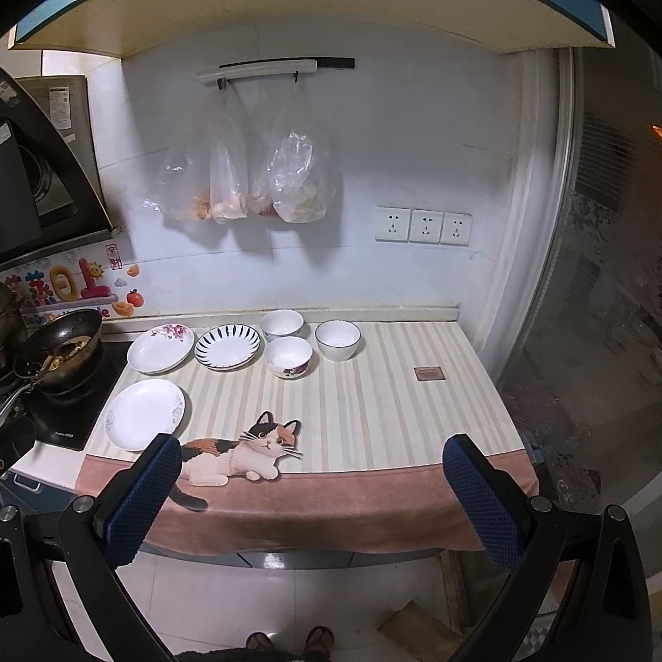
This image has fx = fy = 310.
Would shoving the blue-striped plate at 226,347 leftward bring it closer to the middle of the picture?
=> No
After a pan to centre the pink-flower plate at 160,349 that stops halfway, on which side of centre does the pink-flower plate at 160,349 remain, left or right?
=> Left
